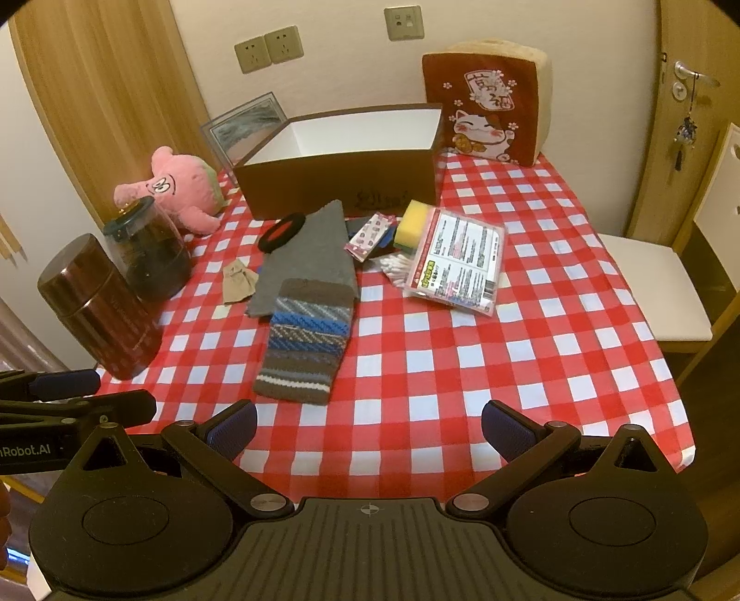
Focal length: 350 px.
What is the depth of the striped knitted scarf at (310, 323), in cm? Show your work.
Physical size: about 14.2 cm
Endpoints: (290, 400), (322, 281)
Size in pixels = sqrt((322 - 290)^2 + (400 - 281)^2) = 123 px
Distance = focal length * physical size / size in pixels = 350 * 14.2 / 123 = 40.4 cm
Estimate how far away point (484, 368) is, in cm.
34.3
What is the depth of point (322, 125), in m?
0.672
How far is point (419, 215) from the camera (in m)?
0.444
